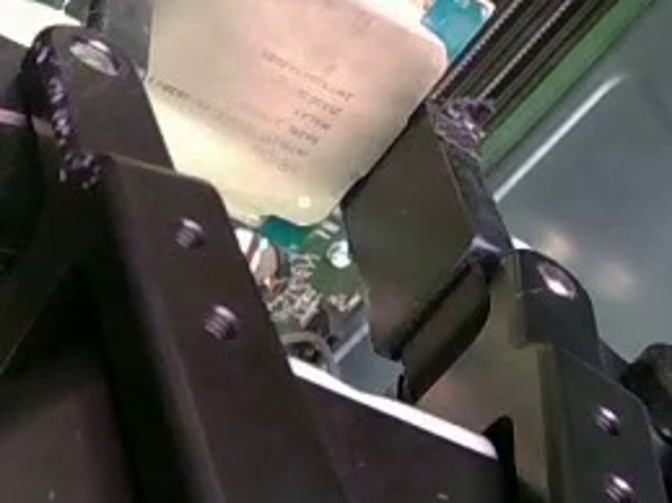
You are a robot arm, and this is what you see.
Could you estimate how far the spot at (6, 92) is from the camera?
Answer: 10.3 centimeters
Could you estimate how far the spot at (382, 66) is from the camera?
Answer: 14.5 centimeters
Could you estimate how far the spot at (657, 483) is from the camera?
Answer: 9.7 centimeters
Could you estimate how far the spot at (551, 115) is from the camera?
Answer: 26.1 centimeters
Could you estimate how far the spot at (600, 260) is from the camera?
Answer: 23.1 centimeters
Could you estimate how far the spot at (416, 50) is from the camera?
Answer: 14.3 centimeters
